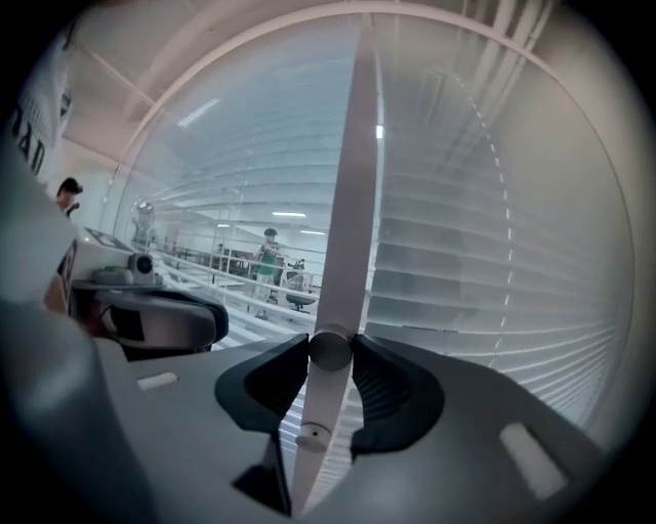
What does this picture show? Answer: A fisheye view shows a gripper around a long pale upright bar in front of window blinds, with people in a bright room beyond.
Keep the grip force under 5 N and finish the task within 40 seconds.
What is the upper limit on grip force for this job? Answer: 5 N
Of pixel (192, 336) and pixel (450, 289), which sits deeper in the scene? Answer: pixel (450, 289)
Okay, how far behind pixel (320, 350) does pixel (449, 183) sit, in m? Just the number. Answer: 0.029
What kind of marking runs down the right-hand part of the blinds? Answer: A curved line of short, bright white dashes runs down it.
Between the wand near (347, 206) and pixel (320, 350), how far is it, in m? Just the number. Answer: 0.109
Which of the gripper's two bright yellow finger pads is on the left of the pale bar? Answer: Neither is yellow; both pads are black.
